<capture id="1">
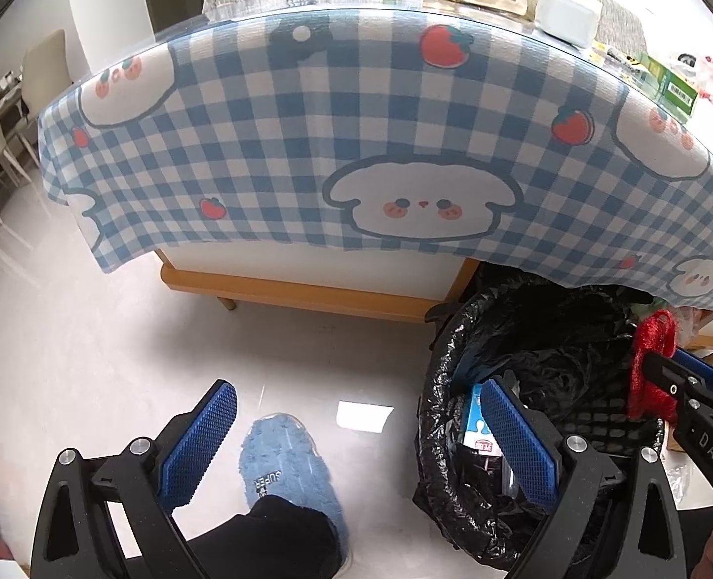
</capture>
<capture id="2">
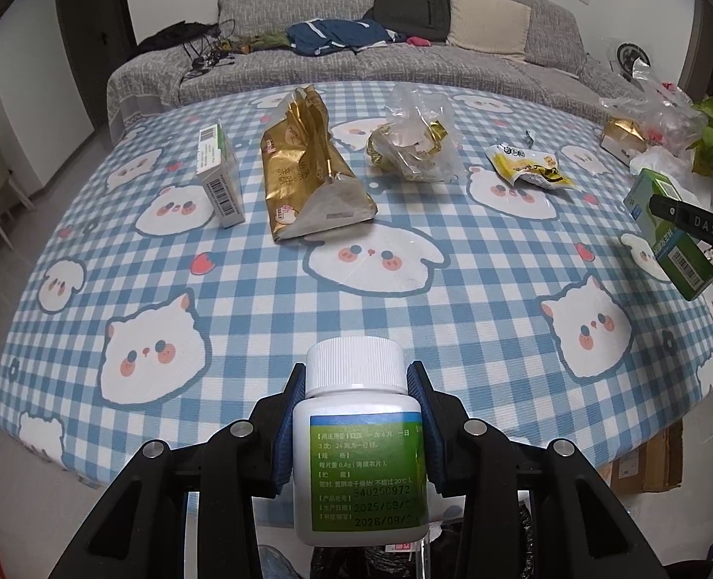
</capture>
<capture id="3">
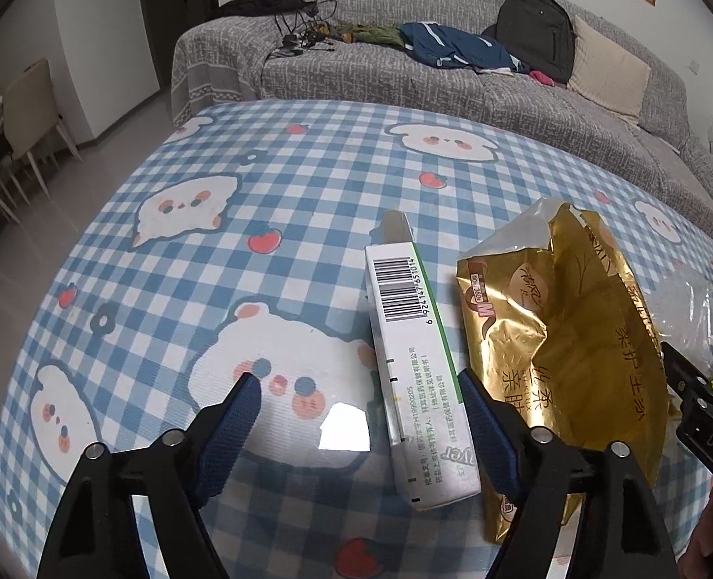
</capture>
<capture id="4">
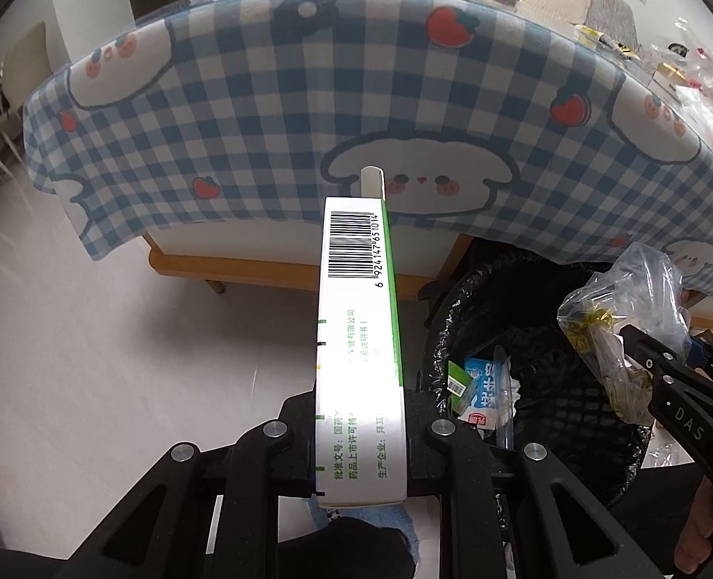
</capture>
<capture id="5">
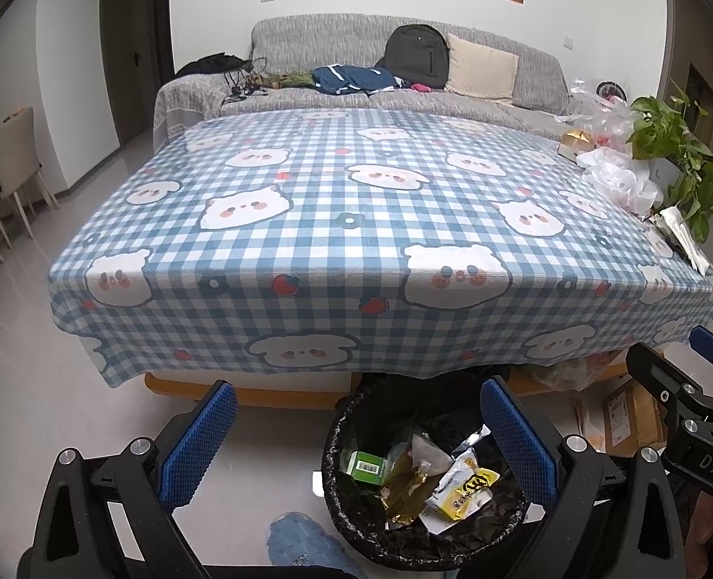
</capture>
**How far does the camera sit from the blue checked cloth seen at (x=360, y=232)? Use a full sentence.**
The camera is separated from the blue checked cloth seen at (x=360, y=232) by 0.282 m.

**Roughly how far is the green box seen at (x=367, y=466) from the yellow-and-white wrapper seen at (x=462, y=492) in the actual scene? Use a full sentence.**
The actual distance between the green box seen at (x=367, y=466) and the yellow-and-white wrapper seen at (x=462, y=492) is close to 0.157 m.

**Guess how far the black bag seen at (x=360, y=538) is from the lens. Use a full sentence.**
The camera is separated from the black bag seen at (x=360, y=538) by 0.244 m.

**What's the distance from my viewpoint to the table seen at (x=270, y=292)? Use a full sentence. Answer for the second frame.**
The camera depth at the table seen at (x=270, y=292) is 0.206 m.

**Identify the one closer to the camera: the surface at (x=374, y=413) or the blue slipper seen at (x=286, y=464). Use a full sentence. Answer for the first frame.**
Comparing how far the surface at (x=374, y=413) and the blue slipper seen at (x=286, y=464) are from the camera, the nearer is the blue slipper seen at (x=286, y=464).

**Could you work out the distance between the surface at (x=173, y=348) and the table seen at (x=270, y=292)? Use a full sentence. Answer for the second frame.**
Going straight from the surface at (x=173, y=348) to the table seen at (x=270, y=292) covers 0.081 m.

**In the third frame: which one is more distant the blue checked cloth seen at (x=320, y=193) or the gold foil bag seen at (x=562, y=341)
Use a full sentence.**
Of the blue checked cloth seen at (x=320, y=193) and the gold foil bag seen at (x=562, y=341), the more distant from the viewpoint is the blue checked cloth.

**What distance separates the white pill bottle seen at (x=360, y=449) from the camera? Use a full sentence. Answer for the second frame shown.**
The camera sees the white pill bottle seen at (x=360, y=449) at a depth of 0.074 m.

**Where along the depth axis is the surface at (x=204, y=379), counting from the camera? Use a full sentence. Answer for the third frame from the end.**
The camera sees the surface at (x=204, y=379) at a depth of 0.143 m.

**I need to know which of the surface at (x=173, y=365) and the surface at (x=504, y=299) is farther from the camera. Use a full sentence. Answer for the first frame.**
From the camera's viewpoint, the farther of the surface at (x=173, y=365) and the surface at (x=504, y=299) is the surface at (x=173, y=365).

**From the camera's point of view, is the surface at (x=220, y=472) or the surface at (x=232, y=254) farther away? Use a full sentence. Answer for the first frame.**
Of the surface at (x=232, y=254) and the surface at (x=220, y=472), the camera is farther from the surface at (x=220, y=472).

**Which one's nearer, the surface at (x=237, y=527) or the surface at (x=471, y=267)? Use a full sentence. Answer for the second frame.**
Of the surface at (x=237, y=527) and the surface at (x=471, y=267), nearest the camera position is the surface at (x=237, y=527).

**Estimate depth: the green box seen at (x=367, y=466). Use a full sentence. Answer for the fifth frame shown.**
The green box seen at (x=367, y=466) is at a depth of 0.423 m.

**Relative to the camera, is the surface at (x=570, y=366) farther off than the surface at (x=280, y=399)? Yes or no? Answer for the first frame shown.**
no

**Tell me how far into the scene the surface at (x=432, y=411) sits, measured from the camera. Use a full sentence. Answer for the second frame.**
The surface at (x=432, y=411) has a depth from the camera of 0.082 m.

